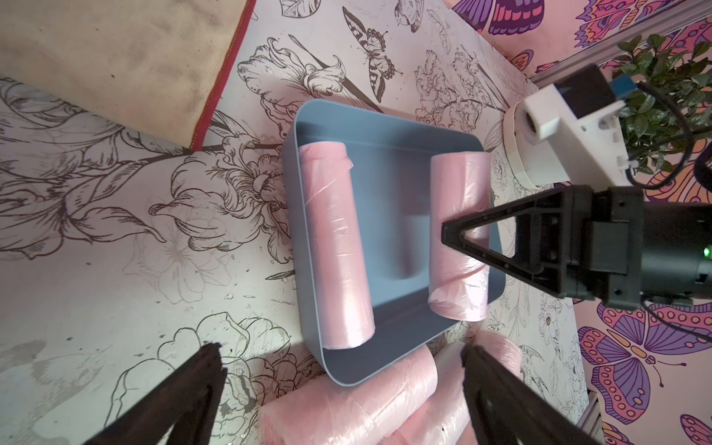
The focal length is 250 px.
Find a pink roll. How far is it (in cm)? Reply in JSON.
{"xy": [347, 326], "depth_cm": 16.0}
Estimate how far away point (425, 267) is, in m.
0.280
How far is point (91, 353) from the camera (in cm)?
12.5
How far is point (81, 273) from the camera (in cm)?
12.7
